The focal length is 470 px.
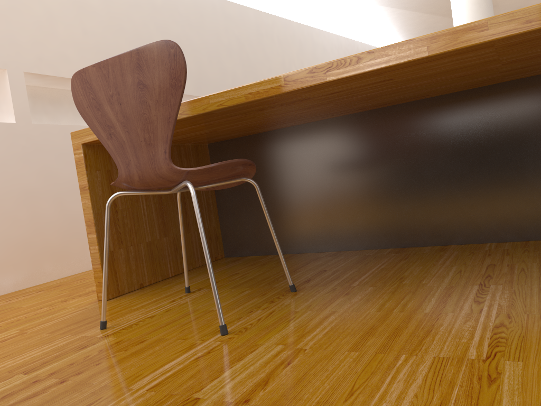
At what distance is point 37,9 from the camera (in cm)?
243

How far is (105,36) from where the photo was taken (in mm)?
2812

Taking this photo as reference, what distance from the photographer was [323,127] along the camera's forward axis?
196cm

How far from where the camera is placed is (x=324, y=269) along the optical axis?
5.44 ft

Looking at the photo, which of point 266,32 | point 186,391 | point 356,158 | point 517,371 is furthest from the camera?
point 266,32

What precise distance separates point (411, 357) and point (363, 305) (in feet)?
1.14

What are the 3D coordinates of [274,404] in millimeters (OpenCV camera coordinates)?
(7, 304, 708)

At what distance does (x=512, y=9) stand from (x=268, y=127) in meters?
7.73

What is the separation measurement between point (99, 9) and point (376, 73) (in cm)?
225

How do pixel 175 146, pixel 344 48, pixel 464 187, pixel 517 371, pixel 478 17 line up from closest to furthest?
1. pixel 517 371
2. pixel 464 187
3. pixel 175 146
4. pixel 478 17
5. pixel 344 48

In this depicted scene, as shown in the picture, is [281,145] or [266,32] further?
[266,32]

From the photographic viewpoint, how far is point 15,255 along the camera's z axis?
2.20 metres

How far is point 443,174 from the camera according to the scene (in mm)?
1744

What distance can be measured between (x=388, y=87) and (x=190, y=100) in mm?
584

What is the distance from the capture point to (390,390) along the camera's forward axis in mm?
697

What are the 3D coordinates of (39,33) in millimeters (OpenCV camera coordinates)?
(-1198, -882, 2433)

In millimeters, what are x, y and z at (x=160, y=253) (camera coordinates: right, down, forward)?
(-448, 205, 1905)

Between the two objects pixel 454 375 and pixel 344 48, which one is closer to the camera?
pixel 454 375

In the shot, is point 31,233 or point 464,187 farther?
point 31,233

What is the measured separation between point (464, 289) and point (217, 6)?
3.42 meters

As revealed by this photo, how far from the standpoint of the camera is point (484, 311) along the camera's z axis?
3.22 ft

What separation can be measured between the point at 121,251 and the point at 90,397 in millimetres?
941

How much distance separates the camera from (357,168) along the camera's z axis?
1902mm
